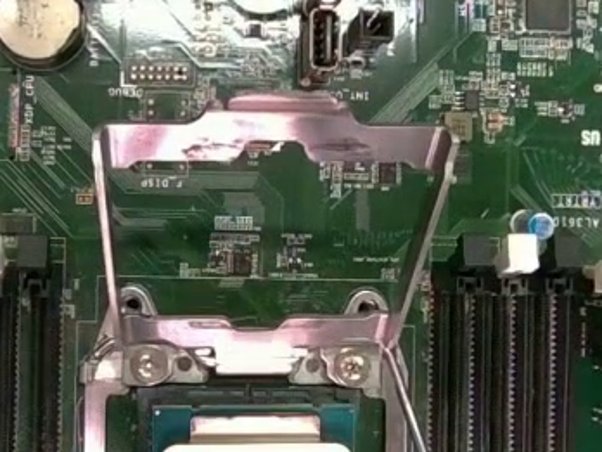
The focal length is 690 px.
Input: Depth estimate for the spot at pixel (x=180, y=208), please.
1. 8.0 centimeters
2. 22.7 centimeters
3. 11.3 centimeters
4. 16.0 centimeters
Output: 4. 16.0 centimeters
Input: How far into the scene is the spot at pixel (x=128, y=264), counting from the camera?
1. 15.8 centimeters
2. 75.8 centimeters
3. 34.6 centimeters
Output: 1. 15.8 centimeters
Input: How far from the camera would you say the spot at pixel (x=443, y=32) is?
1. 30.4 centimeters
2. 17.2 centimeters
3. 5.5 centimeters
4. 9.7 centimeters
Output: 2. 17.2 centimeters
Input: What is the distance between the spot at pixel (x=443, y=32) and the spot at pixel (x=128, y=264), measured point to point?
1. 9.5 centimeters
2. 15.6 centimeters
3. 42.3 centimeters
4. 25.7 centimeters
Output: 1. 9.5 centimeters
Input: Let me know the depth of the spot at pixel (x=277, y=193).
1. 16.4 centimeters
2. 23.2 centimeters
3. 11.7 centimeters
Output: 1. 16.4 centimeters
